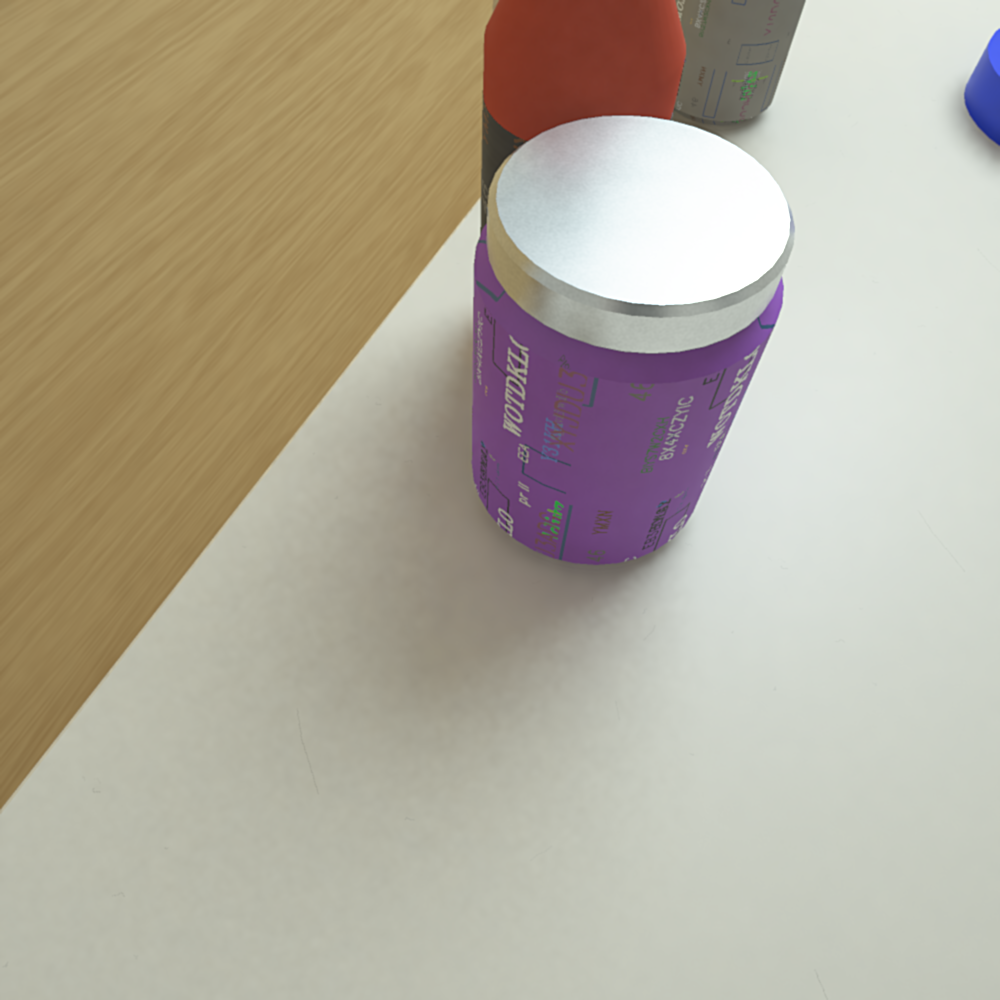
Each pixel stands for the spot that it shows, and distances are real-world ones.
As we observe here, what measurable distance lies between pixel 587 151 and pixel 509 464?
8.6cm

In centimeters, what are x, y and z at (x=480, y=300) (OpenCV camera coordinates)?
(-0.5, -5.0, 20.6)

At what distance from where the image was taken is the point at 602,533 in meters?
0.247

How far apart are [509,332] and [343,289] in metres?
0.738

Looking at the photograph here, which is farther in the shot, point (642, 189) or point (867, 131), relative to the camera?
point (867, 131)

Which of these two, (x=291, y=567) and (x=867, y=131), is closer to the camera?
(x=291, y=567)

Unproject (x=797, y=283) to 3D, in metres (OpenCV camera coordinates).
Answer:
(0.128, -0.093, 0.349)

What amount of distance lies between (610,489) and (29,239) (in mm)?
449

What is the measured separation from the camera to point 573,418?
0.672 ft

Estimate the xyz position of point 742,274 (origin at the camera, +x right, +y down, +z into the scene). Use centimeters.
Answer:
(5.4, -5.0, 18.2)

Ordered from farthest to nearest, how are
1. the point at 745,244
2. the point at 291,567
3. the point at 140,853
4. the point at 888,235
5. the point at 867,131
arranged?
the point at 867,131 > the point at 888,235 > the point at 291,567 > the point at 140,853 > the point at 745,244

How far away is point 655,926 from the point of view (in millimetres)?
213

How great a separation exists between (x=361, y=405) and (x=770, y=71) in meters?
0.260

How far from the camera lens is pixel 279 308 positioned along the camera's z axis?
0.786 m

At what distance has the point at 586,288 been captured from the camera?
0.178 m

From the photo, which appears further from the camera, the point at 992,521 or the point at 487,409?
the point at 992,521

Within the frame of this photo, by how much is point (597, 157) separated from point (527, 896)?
19.2 cm

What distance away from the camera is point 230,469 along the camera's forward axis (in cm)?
81.7

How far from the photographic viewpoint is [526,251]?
184 mm

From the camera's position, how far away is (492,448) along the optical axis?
0.794 ft

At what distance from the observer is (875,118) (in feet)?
1.374

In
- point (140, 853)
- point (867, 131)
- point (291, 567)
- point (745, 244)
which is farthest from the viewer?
point (867, 131)

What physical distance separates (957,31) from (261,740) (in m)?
0.530
